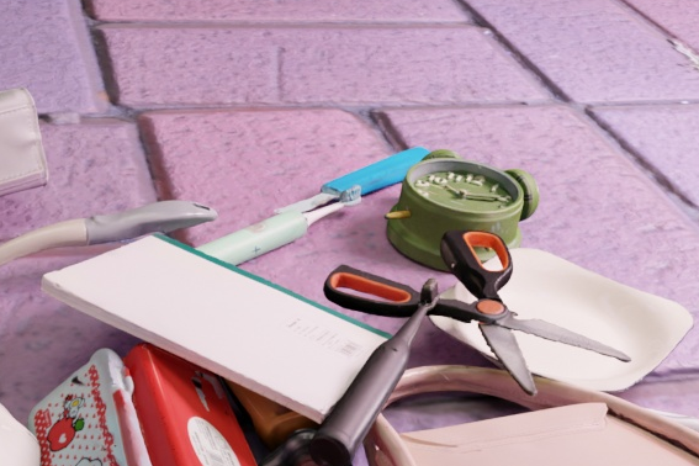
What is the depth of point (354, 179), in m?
1.035
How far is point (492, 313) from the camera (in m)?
0.806
